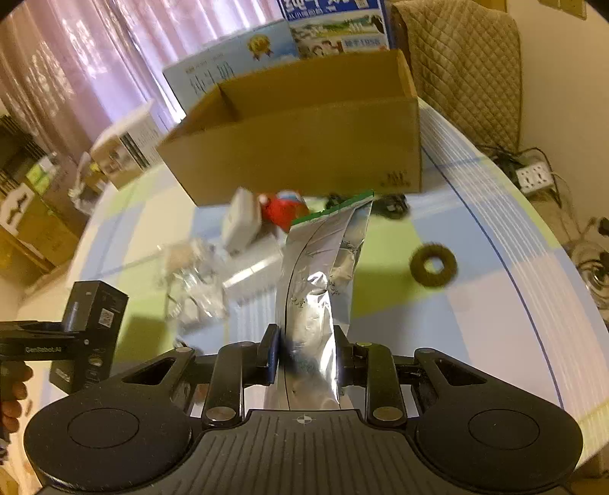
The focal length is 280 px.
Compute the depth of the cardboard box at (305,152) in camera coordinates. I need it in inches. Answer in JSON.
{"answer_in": 12.0}
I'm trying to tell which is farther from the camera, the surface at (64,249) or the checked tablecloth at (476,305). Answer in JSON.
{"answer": "surface at (64,249)"}
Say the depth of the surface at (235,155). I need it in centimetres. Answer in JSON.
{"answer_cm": 32.6}
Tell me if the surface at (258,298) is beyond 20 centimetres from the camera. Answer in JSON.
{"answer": true}
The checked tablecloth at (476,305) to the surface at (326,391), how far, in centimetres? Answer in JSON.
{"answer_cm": 20.0}
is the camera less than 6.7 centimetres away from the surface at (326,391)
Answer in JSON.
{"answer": false}
